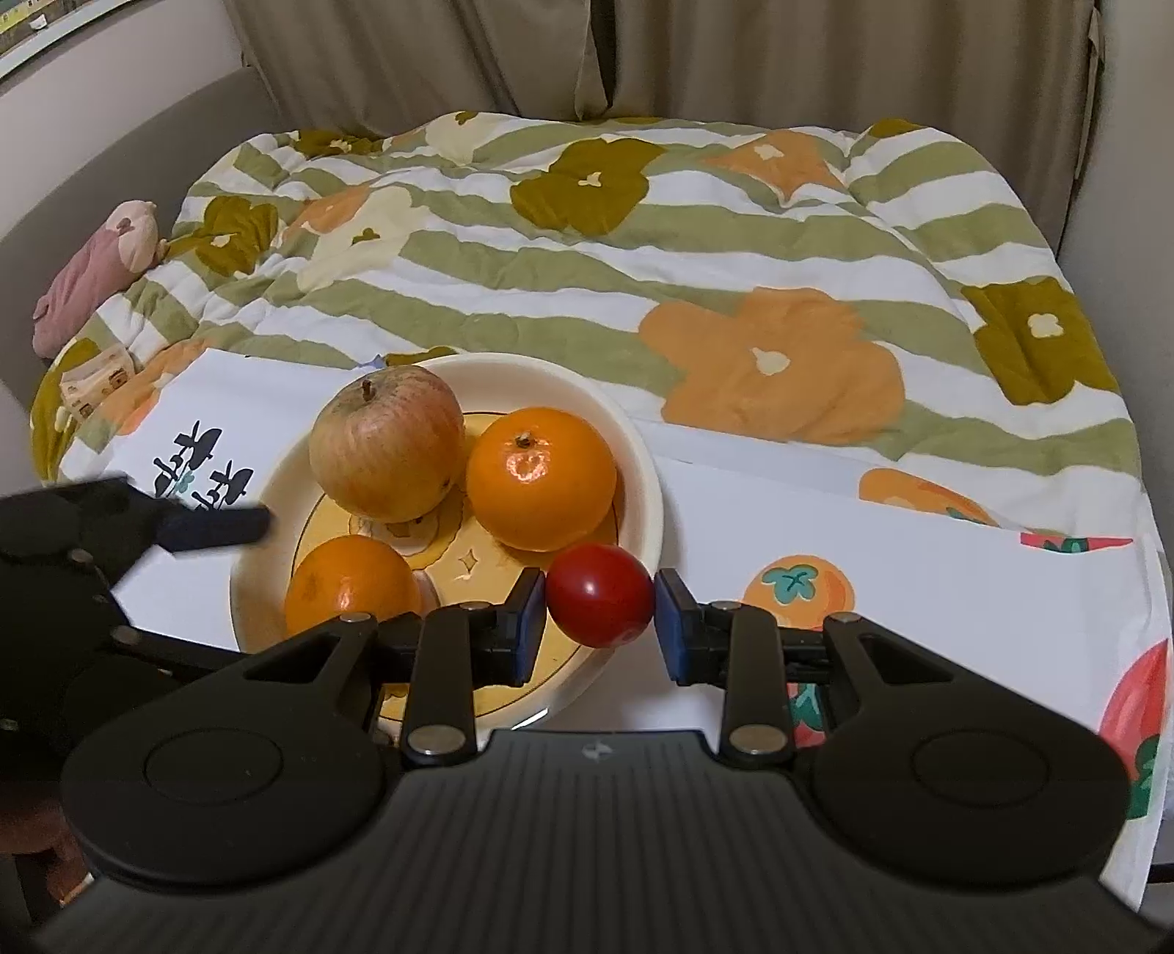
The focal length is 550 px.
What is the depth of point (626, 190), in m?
0.73
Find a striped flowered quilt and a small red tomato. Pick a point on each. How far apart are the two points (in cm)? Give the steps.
Striped flowered quilt: pixel (866, 296), depth ≈ 54.8 cm
Small red tomato: pixel (596, 588), depth ≈ 13.2 cm
Offset across the image ≈ 37.2 cm
Depth offset = 54.8 - 13.2 = 41.6 cm
Total distance = √(offset across the image² + depth offset²) = √(37.2² + 41.6²) = 55.8 cm
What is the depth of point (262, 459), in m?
0.31
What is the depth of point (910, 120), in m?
0.85
